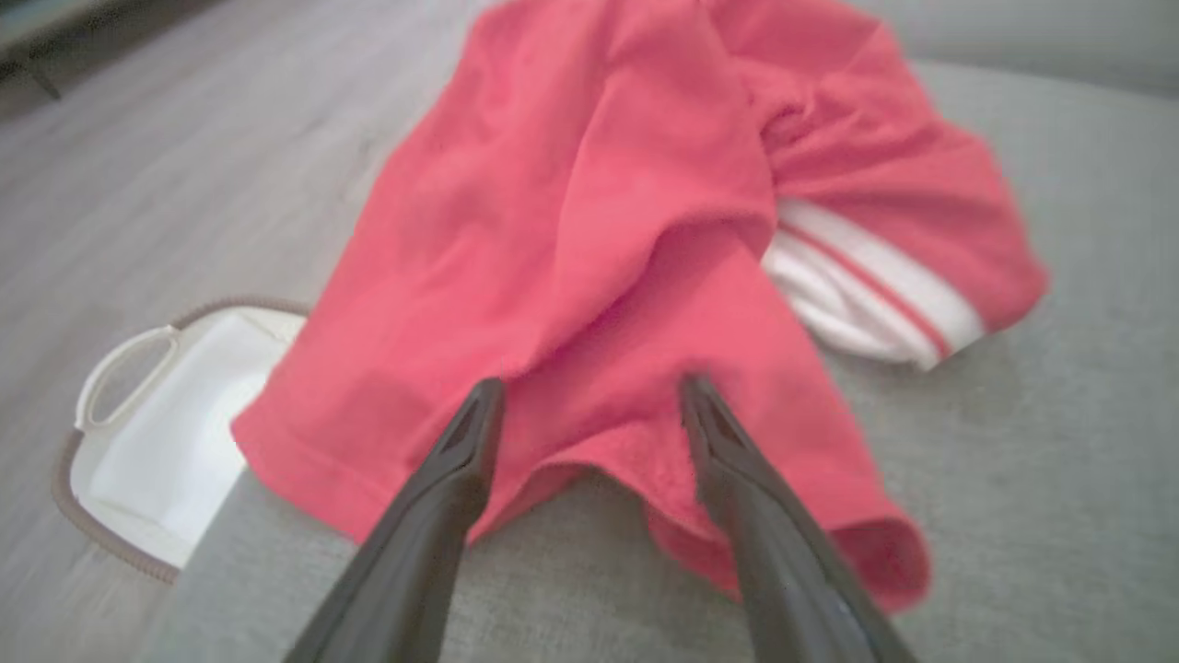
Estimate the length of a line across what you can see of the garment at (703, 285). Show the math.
Real size ≈ 21.2 cm
Edge pixels: (353, 235), (996, 328)
Size in the image = sqrt((996 - 353)^2 + (328 - 235)^2) = 650 px
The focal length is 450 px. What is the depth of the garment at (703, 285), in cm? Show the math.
Distance from the camera = focal length * real size / size in the image = 450 * 21.2 / 650 = 14.7 cm
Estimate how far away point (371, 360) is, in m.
0.14
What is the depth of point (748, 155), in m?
0.13
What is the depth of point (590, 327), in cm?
12.2
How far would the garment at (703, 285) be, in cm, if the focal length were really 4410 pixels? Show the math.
Distance from the camera = focal length * real size / size in the image = 4410 * 21.2 / 650 = 143.8 cm
